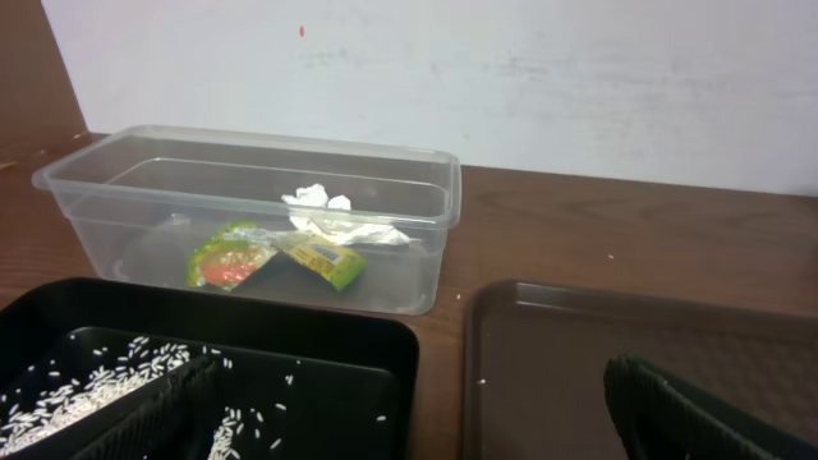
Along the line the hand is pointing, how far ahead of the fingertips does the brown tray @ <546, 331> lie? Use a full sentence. For the fingertips to be even with the brown tray @ <546, 331>, the arm must advance 19.5 cm.
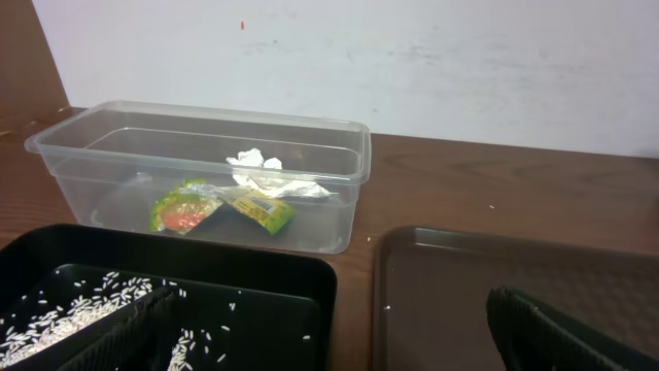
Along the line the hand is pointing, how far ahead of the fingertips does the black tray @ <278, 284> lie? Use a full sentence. For the fingertips to be even with the black tray @ <278, 284>, the arm must advance 15.2 cm.
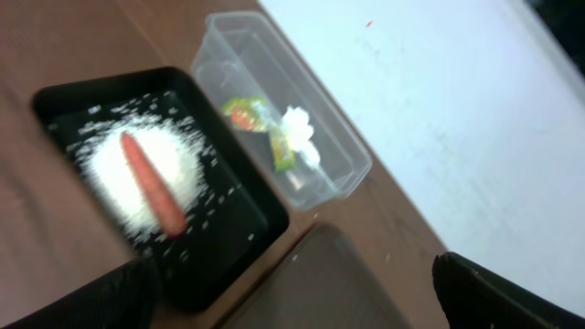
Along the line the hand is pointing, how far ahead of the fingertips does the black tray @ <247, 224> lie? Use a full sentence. For the fingertips to be even with the black tray @ <247, 224>, the arm must advance 25.8 cm.
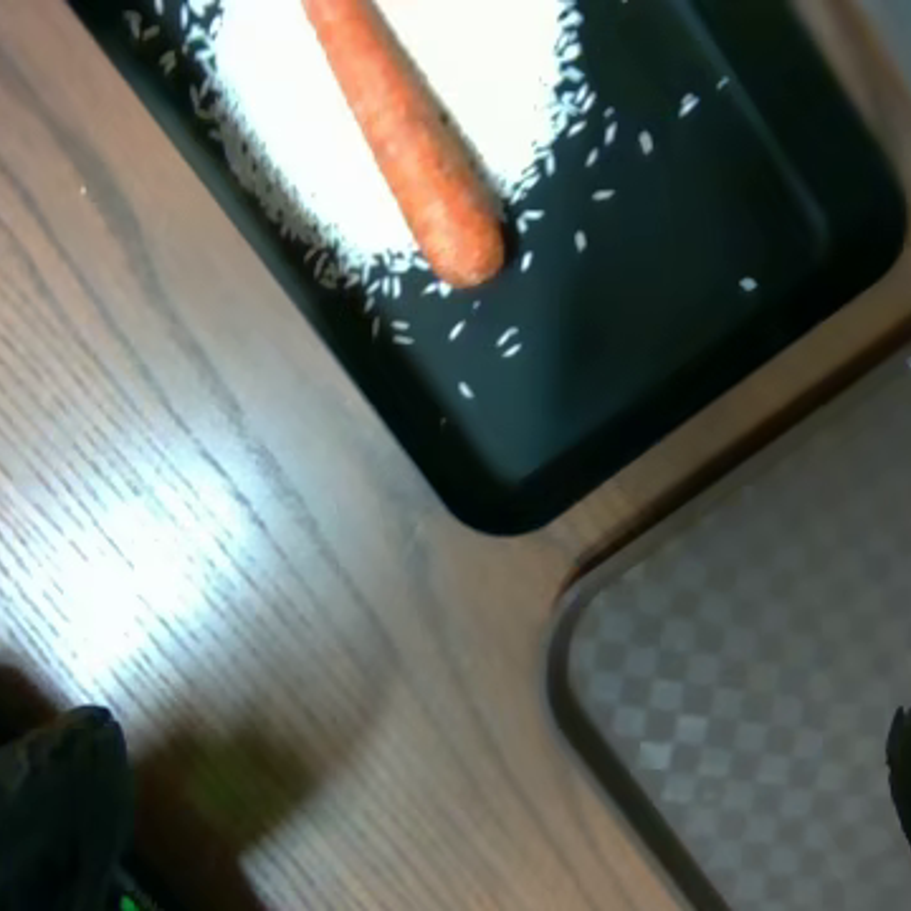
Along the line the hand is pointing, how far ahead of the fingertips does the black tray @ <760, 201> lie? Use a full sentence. For the fingertips to be even with the black tray @ <760, 201>, the arm must advance 24.6 cm.
